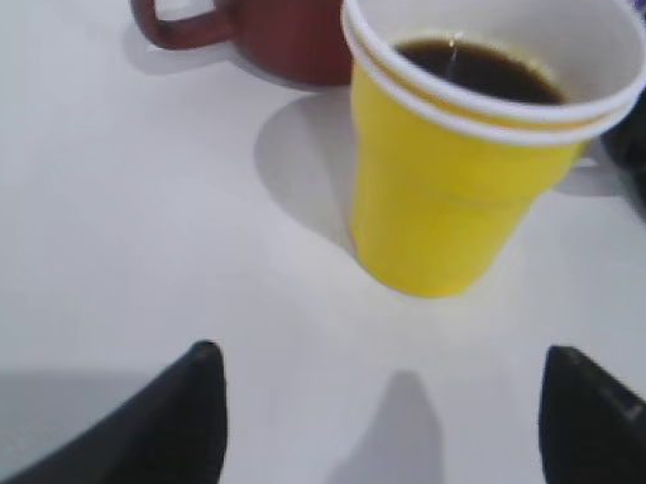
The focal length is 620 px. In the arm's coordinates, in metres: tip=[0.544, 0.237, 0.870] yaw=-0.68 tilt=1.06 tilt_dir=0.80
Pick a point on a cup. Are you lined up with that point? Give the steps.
Cup: at (444, 207)
Going straight down, the gripper lands at: (348, 478)
Error right in the image ≈ 0.016 m
Error up in the image ≈ 0.052 m
Image right, in the arm's axes = (cos(yaw), sin(yaw)) = (cos(-0.68), sin(-0.68)) = (0.778, -0.629)
Image up, in the arm's axes = (-sin(yaw), cos(yaw)) = (0.629, 0.778)
Move = error right · image right + error up · image up = 0.016 · (0.778, -0.629) + 0.052 · (0.629, 0.778) = (0.045, 0.030) m
Target = tip + move = (0.544, 0.237) + (0.045, 0.030) = (0.589, 0.267) m
Length of the move = √(0.045² + 0.030²) = 0.054 m
Lined up (within 0.02 m)? 0.054 ≥ 0.02, so no
